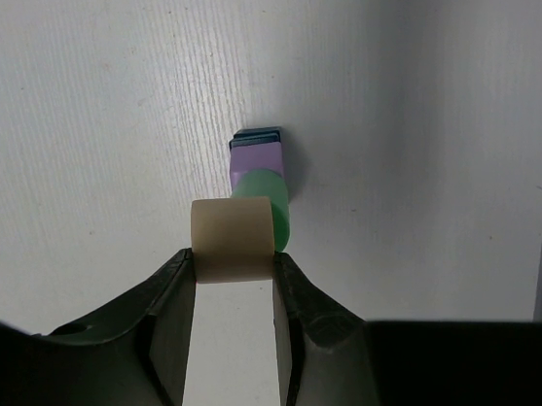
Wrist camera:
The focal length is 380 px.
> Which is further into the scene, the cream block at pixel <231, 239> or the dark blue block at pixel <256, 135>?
the dark blue block
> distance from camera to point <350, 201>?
28.3 cm
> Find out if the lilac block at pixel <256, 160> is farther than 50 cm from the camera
no
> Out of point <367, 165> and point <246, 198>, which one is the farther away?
point <367, 165>
